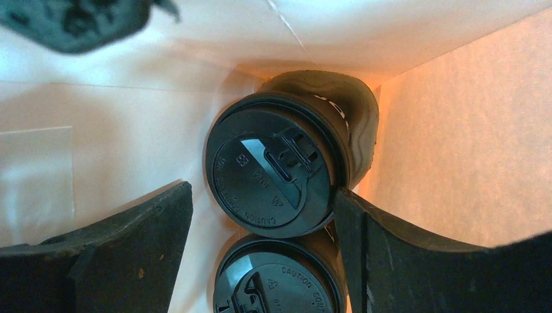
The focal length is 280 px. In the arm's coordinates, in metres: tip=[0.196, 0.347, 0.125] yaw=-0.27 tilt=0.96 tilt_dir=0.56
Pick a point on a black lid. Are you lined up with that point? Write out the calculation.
Black lid: pixel (269, 165)
Going straight down, the gripper lands at: (262, 188)
Offset right in the image ≈ -0.008 m (measured parallel to the ground, though from here the point appears right of the landing spot)
Offset up in the image ≈ 0.018 m
Image right, in the arm's axes = (cos(yaw), sin(yaw)) = (cos(-0.27), sin(-0.27)) = (0.964, -0.267)
Image up, in the arm's axes = (-sin(yaw), cos(yaw)) = (0.267, 0.964)
Move = offset right × image right + offset up × image up = -0.008 × (0.964, -0.267) + 0.018 × (0.267, 0.964) = (-0.003, 0.019) m
Target = tip + move = (0.196, 0.347) + (-0.003, 0.019) = (0.193, 0.366) m
Distance to move = √((-0.003)² + 0.019²) = 0.019 m
Lined up (within 0.02 m)? 0.019 < 0.02, so yes
